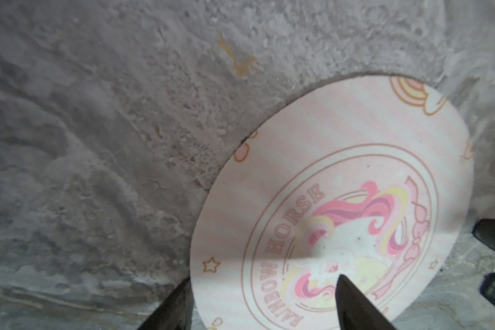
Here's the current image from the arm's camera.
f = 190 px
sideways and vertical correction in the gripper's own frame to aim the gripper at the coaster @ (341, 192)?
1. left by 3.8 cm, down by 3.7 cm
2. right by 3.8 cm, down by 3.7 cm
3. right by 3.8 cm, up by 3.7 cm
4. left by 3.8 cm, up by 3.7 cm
3
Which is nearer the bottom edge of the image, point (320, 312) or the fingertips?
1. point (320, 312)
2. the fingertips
1
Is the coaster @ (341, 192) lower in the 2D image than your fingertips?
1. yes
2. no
2
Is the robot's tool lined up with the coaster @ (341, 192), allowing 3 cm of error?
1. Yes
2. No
2
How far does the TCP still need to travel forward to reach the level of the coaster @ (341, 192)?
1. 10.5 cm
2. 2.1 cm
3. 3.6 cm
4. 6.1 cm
2
